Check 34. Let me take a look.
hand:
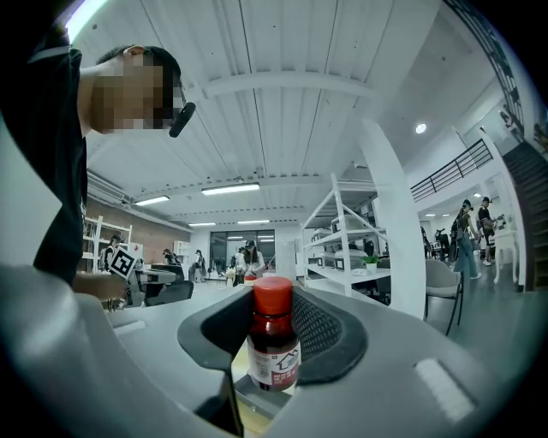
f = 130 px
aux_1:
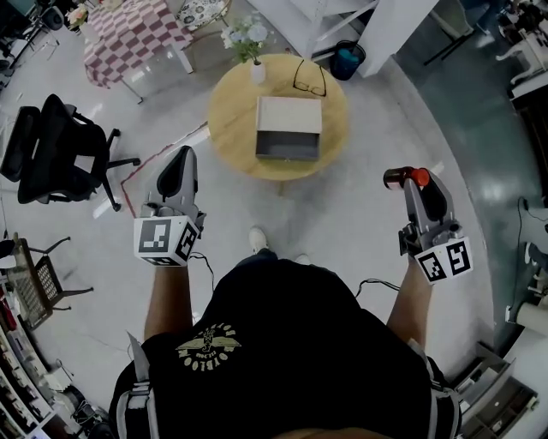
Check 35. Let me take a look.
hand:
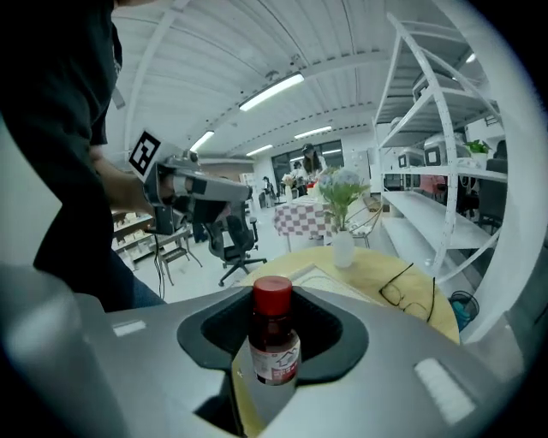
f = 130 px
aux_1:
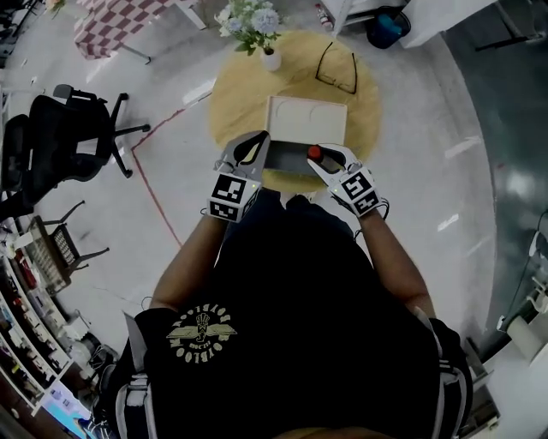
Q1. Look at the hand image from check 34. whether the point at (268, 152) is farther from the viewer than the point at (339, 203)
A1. yes

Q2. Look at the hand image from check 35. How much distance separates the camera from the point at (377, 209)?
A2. It's roughly 2.8 metres from the lens.

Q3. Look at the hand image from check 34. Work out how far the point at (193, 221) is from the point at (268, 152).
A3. ~4.2 metres

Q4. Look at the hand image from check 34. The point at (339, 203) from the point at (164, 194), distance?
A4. They're about 3.9 metres apart.

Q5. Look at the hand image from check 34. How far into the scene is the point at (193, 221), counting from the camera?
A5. 4.6 metres, roughly.

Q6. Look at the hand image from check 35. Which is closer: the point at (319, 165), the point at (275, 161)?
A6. The point at (319, 165), it seems.

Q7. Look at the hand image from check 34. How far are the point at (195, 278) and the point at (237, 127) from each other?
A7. ~5.9 metres

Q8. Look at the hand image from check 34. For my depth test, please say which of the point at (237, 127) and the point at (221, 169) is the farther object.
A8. I'd go with the point at (221, 169).

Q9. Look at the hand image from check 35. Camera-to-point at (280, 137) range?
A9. About 4.2 metres from the camera.

